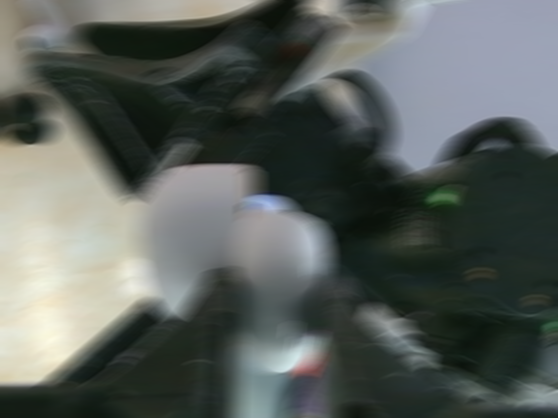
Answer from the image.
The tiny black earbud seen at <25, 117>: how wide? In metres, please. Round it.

About 0.02 m.

